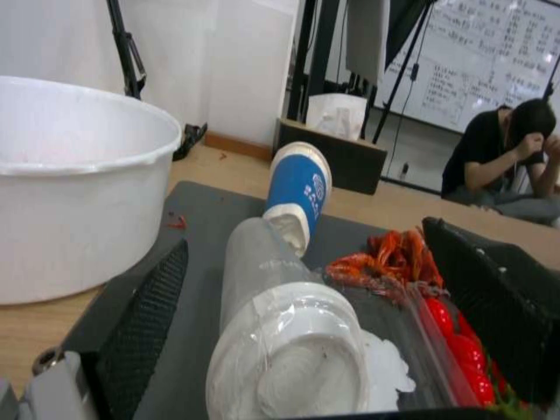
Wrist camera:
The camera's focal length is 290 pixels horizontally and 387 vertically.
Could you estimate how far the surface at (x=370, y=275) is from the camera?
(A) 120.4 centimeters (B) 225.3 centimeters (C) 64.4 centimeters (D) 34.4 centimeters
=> D
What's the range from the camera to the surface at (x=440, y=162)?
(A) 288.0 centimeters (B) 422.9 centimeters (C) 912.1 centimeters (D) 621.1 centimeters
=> A
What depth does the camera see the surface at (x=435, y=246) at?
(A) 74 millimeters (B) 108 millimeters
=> B
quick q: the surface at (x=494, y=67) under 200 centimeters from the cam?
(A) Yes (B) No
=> B
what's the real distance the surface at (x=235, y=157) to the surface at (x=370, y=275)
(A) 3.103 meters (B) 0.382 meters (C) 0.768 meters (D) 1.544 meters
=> B
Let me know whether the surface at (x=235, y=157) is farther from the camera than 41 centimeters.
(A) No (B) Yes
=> B
